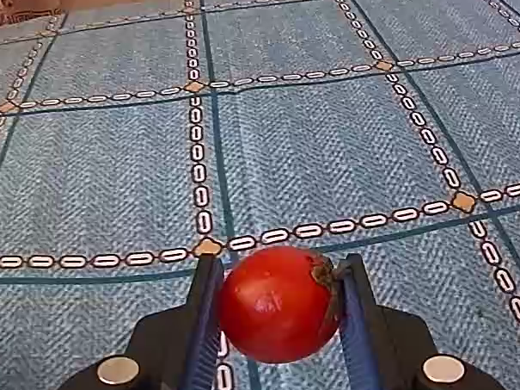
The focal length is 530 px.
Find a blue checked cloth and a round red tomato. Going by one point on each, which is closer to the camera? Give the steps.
Blue checked cloth: at (446, 128), depth: about 28.8 cm
Round red tomato: at (279, 303), depth: about 10.5 cm
Depths: 10.5 < 28.8
Answer: round red tomato
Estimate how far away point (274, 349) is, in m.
0.11
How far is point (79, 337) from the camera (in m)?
0.20
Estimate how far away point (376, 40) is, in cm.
37.9
